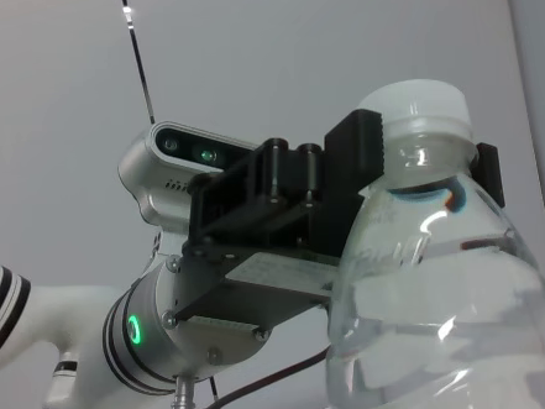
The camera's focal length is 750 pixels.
Please verify whether the lens is less than 1000 mm from the surface at column 15, row 15.
1: No
2: Yes
Answer:
2: Yes
How far into the scene is the surface at column 115, row 40, counting from the camera?
1: 728 mm
2: 209 mm
3: 1358 mm
4: 390 mm
Answer:
1: 728 mm
Any idea how far the surface at column 15, row 15 is from the surface at column 278, row 47?
1: 144 mm
2: 255 mm
Answer:
2: 255 mm
distance from camera to the surface at column 514, row 78?
1: 828 mm
2: 1231 mm
Answer:
1: 828 mm
the surface at column 103, row 187 or the surface at column 73, row 321 nearer to camera
1: the surface at column 103, row 187
2: the surface at column 73, row 321
Answer:
2: the surface at column 73, row 321
What depth would a depth sensor at the camera report for the surface at column 219, row 64?
1: 347 mm
2: 753 mm
Answer:
2: 753 mm
depth from camera for the surface at column 278, row 47
1: 1454 mm
2: 766 mm
Answer:
2: 766 mm
